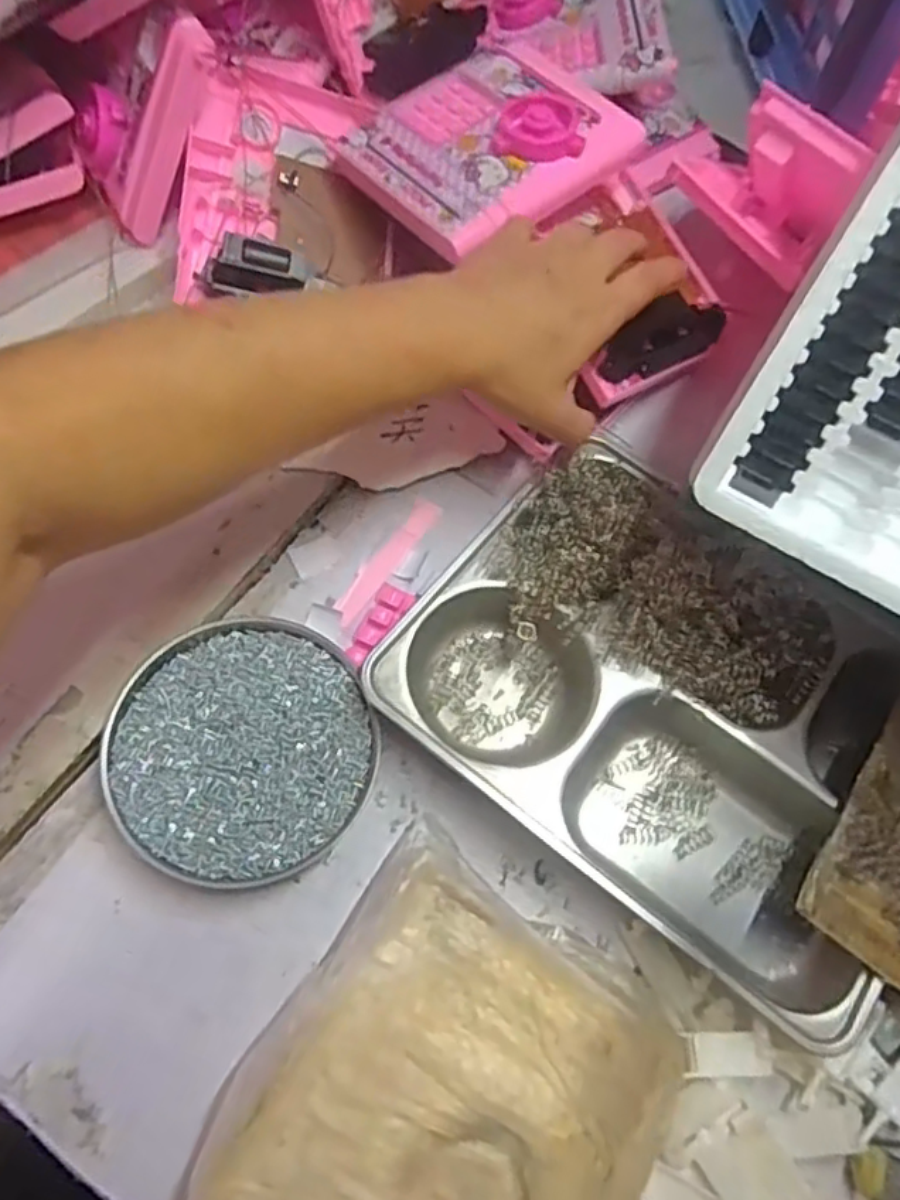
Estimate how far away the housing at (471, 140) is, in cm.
49.8
